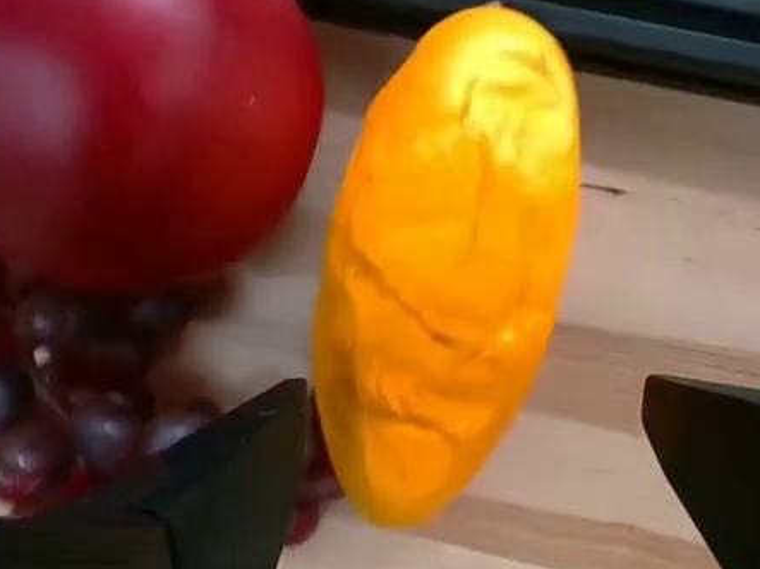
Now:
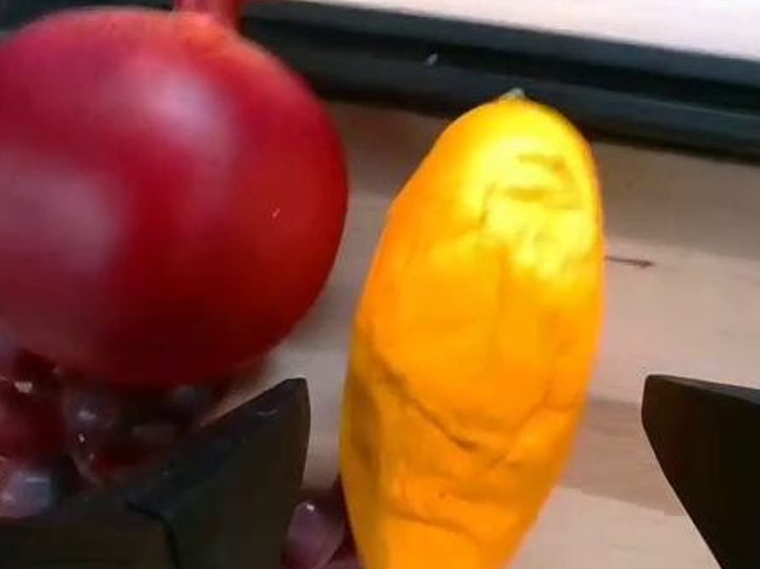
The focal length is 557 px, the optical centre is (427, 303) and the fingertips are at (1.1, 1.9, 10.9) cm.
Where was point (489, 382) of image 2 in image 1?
[468, 276]
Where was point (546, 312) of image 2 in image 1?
[525, 208]
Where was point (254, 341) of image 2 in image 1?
[226, 246]
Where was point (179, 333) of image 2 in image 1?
[146, 229]
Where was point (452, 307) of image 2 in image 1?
[432, 197]
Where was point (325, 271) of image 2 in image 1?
[299, 177]
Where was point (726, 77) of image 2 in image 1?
[705, 4]
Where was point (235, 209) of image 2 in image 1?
[208, 94]
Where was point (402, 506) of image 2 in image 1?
[377, 403]
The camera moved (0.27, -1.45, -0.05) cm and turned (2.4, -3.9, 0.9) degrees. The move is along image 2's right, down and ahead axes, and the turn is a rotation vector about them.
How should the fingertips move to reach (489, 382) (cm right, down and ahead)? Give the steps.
Match in image 1: (468, 276)
Lens distortion: small
Corrected for the turn = (468, 276) rotated by (-2.4, 3.9, -0.9) degrees = (506, 298)
Disparity in y = 298 - 382 = -84 px
Pixels from centre = 298 - 303 = -5 px
Depth = (focal length * move down - pixels from centre * move ahead) / disparity = (557 * (-1.45) - (-5) * (-0.05)) / (-84) = (-807.65 - 0.25) / (-84) = -807.9 / (-84) = 9.6 cm
Right of the camera = (x - centre x) * depth / focal length = (489 - 427) * 9.6 / 557 = 1.1 cm
Down from the camera = (y - centre y) * depth / focal length = (382 - 303) * 9.6 / 557 = 1.4 cm
Offset = (right, down, depth) - fingertips = (1.1, 1.4, 9.6) - (1.1, 1.9, 10.9) = (0.0, -0.5, -1.3) cm
If I closed now, would that point be between the fingertips? yes
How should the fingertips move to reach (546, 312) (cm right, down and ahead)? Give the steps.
Match in image 1: (525, 208)
Lens distortion: small
Corrected for the turn = (525, 208) rotated by (-2.4, 3.9, -0.9) degrees = (563, 229)
Disparity in y = 229 - 312 = -83 px
Pixels from centre = 229 - 303 = -74 px
Depth = (focal length * move down - pixels from centre * move ahead) / disparity = (557 * (-1.45) - (-74) * (-0.05)) / (-83) = (-807.65 - 3.7) / (-83) = -811.35 / (-83) = 9.8 cm
Right of the camera = (x - centre x) * depth / focal length = (546 - 427) * 9.8 / 557 = 2.1 cm
Down from the camera = (y - centre y) * depth / focal length = (312 - 303) * 9.8 / 557 = 0.2 cm
Offset = (right, down, depth) - fingertips = (2.1, 0.2, 9.8) - (1.1, 1.9, 10.9) = (1.0, -1.7, -1.1) cm
If I closed now, would that point be between the fingertips? no
